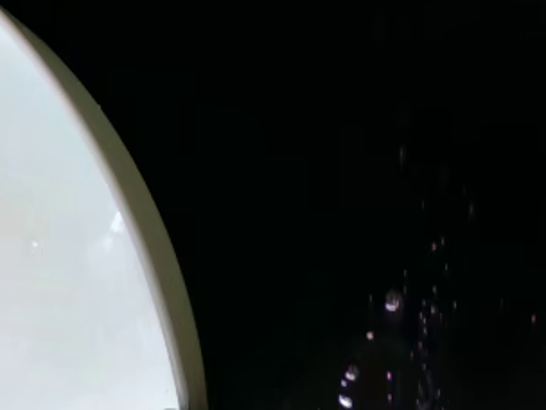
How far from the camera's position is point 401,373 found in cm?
16.0

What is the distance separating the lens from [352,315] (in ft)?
0.531

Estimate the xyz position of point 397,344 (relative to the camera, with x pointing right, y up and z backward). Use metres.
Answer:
(0.033, -0.037, -0.159)

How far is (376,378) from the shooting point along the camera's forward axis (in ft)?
0.529

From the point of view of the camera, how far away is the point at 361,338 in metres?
0.162

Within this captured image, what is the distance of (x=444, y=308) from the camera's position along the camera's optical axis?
0.156 metres

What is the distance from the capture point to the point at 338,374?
0.164 meters

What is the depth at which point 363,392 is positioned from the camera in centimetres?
16.2

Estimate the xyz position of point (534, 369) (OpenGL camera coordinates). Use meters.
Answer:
(0.064, -0.041, -0.152)

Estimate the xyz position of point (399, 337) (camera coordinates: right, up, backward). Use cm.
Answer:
(3.3, -3.5, -15.9)

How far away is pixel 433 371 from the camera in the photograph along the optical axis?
0.518 ft

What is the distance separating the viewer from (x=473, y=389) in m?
0.155
